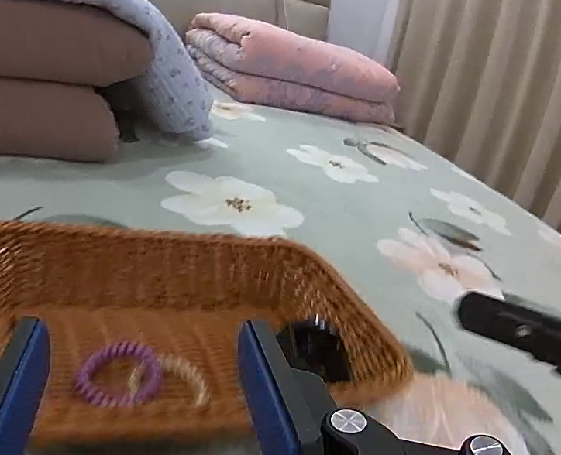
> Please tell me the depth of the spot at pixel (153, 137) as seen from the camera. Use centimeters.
81 cm
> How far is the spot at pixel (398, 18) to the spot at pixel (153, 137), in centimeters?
192 cm
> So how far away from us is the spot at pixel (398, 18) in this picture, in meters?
2.27 m
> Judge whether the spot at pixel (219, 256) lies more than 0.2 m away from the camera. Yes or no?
yes
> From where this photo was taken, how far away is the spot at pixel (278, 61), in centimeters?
130 cm
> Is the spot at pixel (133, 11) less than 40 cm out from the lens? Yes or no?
no
